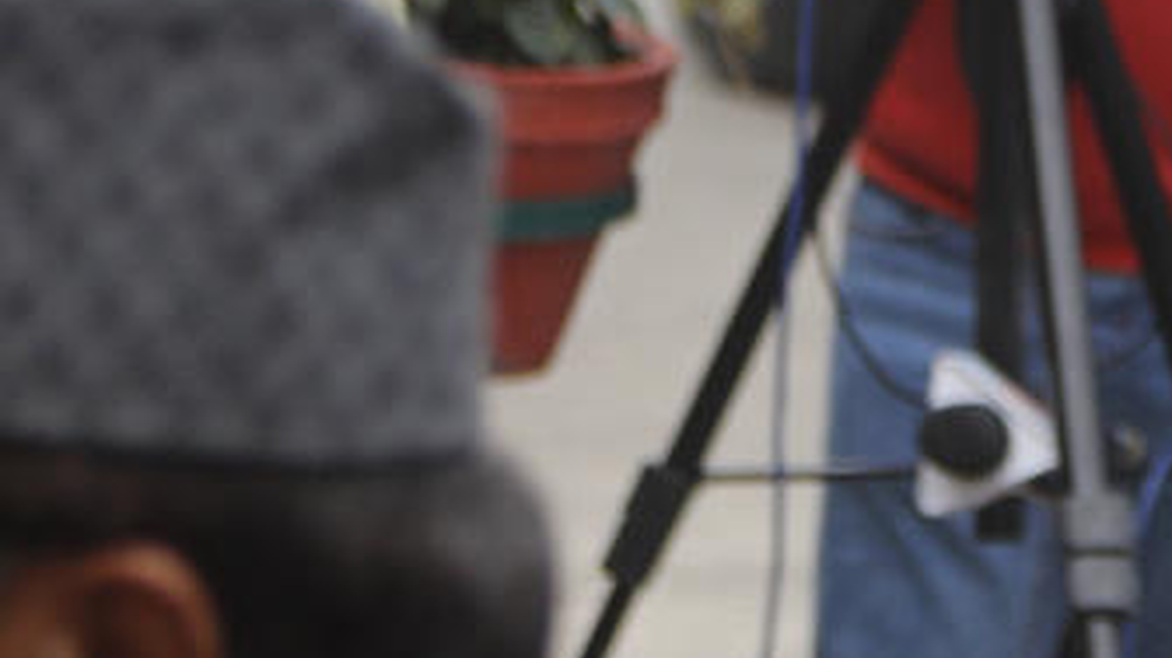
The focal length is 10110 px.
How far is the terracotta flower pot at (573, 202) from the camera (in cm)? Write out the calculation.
Edge pixels: (514, 67), (536, 376)
Actual size ~ 29.0 cm
Size in the image = sqrt((536 - 514)**2 + (376 - 67)**2) = 310 px
Distance = focal length * actual size / size in the image = 10110 * 29.0 / 310 = 945.8 cm
